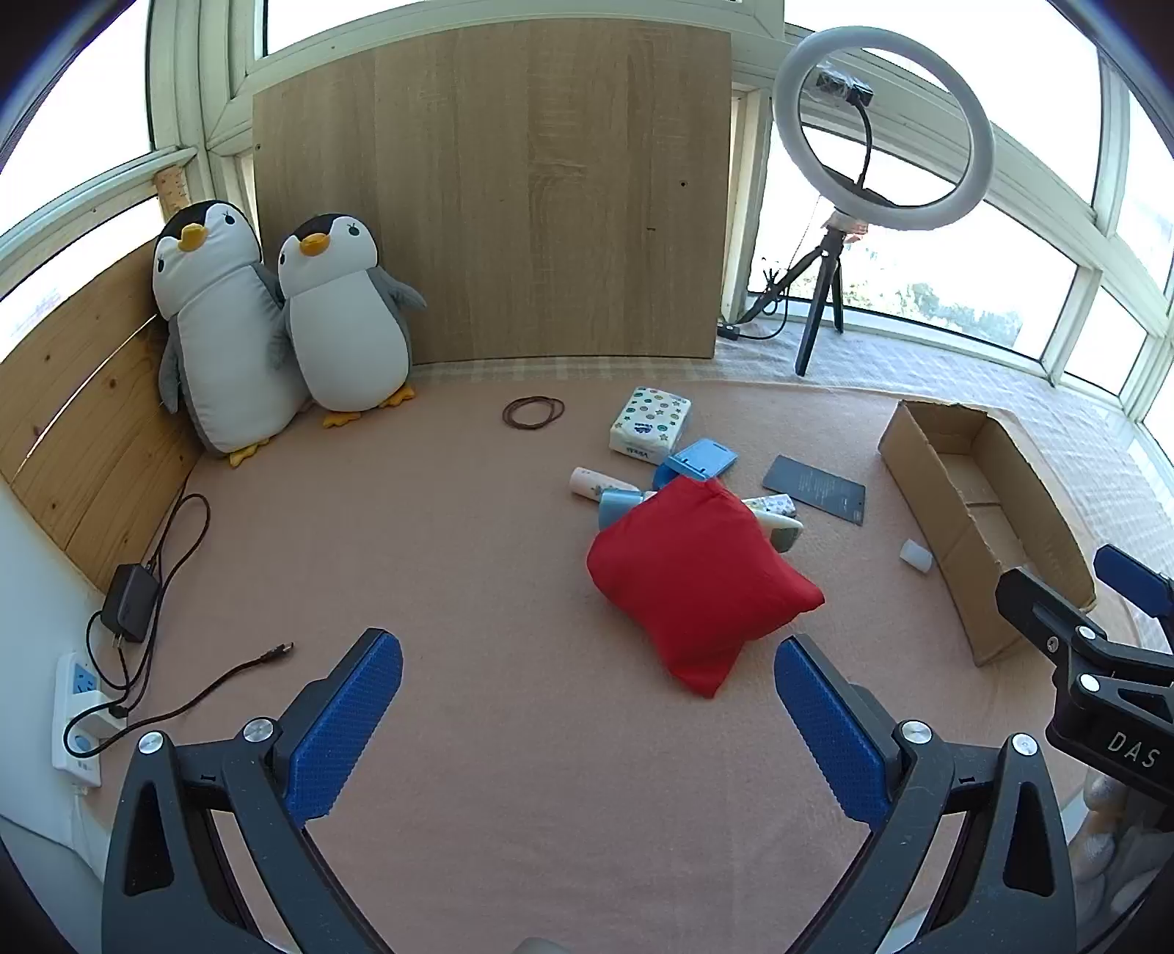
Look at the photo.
Does a 3 cm opening suffice to grasp the tissue pack across its width? Yes or no? No.
Quick check: width of the red cloth pouch? 9.3 cm.
What is the true 3D distance from the wooden board at pixel x=491, y=191 to the red cloth pouch at pixel x=701, y=575? 42.5 cm.
Determine the distance from the tissue pack at pixel x=649, y=424 to the blue phone stand at pixel x=696, y=463. 5.3 cm.
